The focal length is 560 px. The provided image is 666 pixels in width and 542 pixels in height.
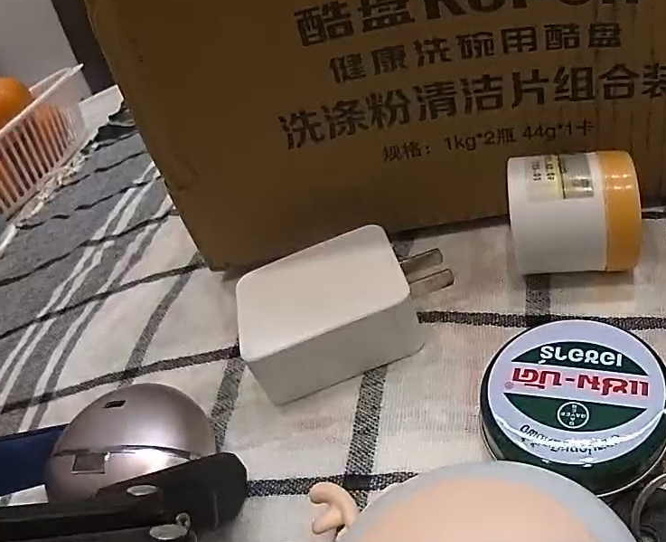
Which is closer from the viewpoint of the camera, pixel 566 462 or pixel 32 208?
pixel 566 462

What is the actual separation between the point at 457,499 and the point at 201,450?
80mm

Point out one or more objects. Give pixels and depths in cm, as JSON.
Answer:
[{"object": "cardboard box", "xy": [451, 55], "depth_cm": 16.4}]

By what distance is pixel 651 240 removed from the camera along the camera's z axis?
0.18 metres

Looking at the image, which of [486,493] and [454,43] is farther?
[454,43]

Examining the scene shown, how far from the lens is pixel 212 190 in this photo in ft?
0.68

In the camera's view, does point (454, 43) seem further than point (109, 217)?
No

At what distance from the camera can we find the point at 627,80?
15.7 centimetres

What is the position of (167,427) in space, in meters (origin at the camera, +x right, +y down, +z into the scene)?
(-0.048, 0.041, 0.149)

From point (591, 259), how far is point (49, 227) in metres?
0.37

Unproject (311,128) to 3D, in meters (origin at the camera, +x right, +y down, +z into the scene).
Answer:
(-0.009, -0.049, 0.187)

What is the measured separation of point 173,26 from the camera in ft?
0.54

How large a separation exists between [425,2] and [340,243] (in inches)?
3.28

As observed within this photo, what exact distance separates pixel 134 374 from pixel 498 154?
6.28 inches

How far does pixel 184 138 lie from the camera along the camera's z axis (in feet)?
0.64

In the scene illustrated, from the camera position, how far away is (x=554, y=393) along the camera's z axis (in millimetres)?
122

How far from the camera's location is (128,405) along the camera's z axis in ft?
0.52

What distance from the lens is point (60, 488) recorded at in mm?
145
